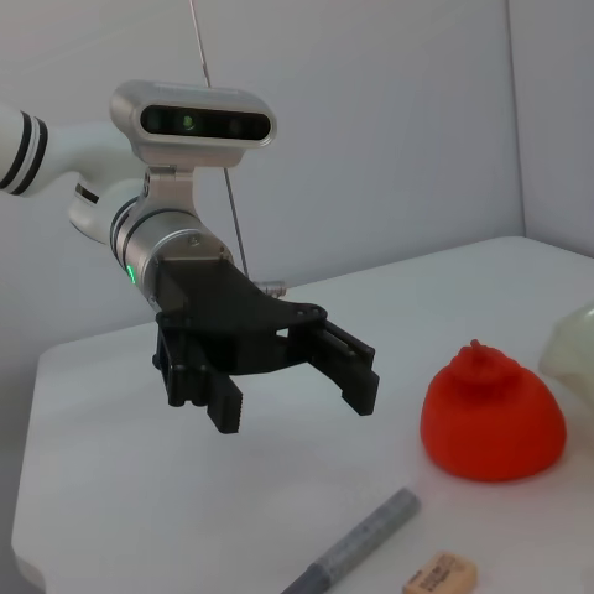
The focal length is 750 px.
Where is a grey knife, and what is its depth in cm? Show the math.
Position in the image: (357, 542)
Endpoints: (343, 538), (363, 561)
Span in pixels = √((363 − 343)² + (561 − 538)²) = 30 px
Actual span ≈ 1.6 cm
Depth = focal length × actual span / span in pixels = 750 × 1.6 / 30 = 40.0 cm
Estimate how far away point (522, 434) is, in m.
0.439
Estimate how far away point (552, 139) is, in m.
0.856
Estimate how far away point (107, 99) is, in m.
0.815
